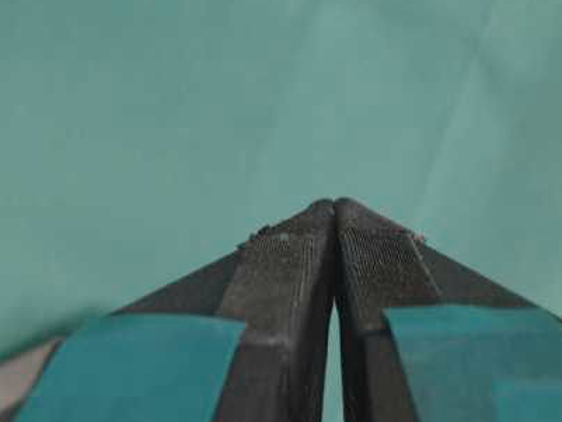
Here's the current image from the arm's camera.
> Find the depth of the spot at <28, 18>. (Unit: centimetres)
about 38.7 cm
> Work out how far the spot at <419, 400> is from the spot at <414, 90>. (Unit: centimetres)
about 33.7 cm
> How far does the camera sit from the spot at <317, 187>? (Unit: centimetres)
about 41.7 cm
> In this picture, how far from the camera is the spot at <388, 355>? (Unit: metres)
about 0.094 m
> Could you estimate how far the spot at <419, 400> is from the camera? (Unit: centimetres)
about 8.7 cm
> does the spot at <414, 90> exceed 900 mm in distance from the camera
no
